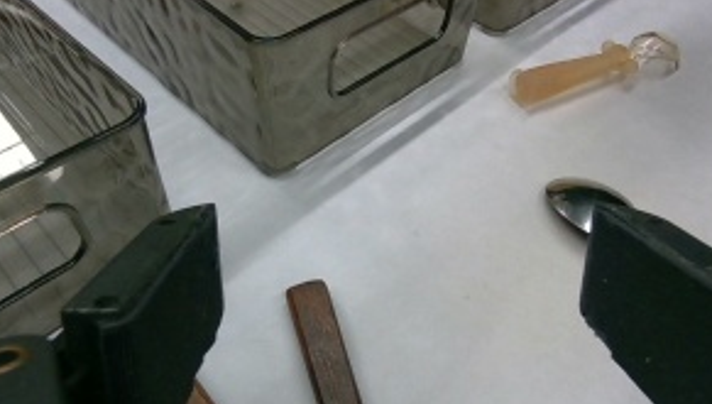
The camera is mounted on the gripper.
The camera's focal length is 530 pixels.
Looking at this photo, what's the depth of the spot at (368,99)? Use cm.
About 26.2 cm.
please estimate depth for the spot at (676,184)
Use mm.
The spot at (676,184) sits about 264 mm away.
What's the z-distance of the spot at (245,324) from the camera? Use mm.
About 203 mm.
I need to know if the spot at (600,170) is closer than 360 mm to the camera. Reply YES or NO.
YES
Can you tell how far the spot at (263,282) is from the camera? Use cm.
That's 21.5 cm.
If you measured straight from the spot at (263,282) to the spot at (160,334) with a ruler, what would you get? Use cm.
14.5 cm
